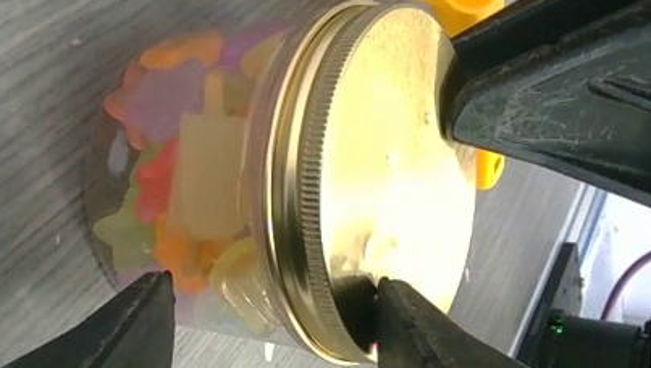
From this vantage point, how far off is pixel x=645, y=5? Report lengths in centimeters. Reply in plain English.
Measured from the camera, pixel x=645, y=5 is 16.9 cm away.
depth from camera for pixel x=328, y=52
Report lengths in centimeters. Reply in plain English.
From the lens, pixel x=328, y=52 is about 13.7 cm away.
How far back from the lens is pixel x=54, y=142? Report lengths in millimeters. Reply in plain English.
Measured from the camera, pixel x=54, y=142 is 154 mm away.
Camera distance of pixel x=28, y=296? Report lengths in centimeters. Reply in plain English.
Looking through the camera, pixel x=28, y=296 is about 15.0 cm away.
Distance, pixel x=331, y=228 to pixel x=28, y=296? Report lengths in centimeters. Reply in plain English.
Straight-line distance, pixel x=331, y=228 to pixel x=28, y=296: 7.2 cm.
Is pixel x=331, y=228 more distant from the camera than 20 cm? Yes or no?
No.
